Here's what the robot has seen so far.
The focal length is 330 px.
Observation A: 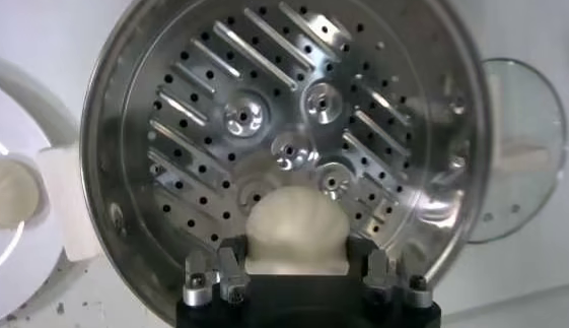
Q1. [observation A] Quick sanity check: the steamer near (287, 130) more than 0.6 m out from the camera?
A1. No.

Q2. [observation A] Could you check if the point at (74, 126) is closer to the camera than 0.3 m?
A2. No.

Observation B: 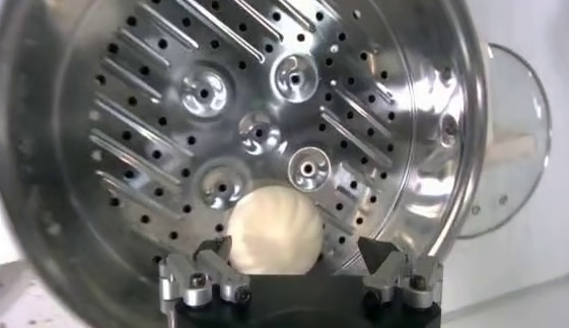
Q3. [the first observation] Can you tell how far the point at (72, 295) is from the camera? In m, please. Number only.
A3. 0.420

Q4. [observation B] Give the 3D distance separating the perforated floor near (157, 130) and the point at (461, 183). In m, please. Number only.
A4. 0.227

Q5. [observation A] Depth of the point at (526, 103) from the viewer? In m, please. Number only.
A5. 0.532

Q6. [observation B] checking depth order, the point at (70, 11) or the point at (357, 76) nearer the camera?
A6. point at (70, 11)

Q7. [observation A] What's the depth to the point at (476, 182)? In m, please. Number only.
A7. 0.270

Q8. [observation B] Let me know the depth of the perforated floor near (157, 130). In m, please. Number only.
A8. 0.244

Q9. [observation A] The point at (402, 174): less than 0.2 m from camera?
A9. No.

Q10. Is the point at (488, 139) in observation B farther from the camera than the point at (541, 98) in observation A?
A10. No.

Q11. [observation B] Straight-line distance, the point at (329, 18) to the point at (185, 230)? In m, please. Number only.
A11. 0.203

